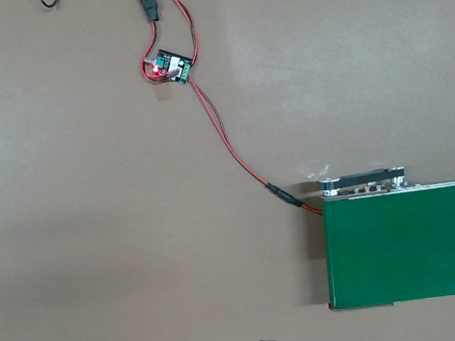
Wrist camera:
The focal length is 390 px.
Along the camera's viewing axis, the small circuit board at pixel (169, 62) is fifty-three centimetres out.
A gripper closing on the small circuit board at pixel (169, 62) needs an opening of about three centimetres.
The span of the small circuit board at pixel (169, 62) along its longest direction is five centimetres.
